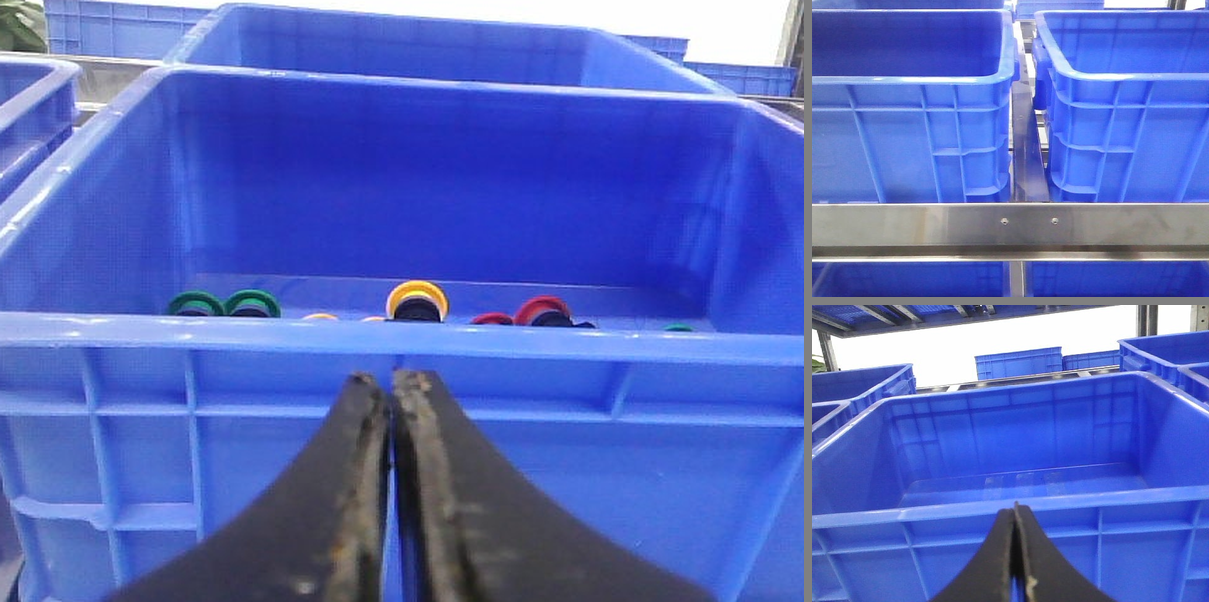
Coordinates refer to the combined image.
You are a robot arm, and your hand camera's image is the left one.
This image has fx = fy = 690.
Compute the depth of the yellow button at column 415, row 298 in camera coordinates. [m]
0.429 m
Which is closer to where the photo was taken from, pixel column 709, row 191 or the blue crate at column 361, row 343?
the blue crate at column 361, row 343
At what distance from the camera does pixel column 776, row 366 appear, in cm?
22.3 cm
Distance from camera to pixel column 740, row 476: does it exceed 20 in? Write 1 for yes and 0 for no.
0
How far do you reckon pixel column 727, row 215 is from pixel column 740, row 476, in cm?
31.6 cm
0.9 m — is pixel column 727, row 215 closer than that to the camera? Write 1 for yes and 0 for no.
1
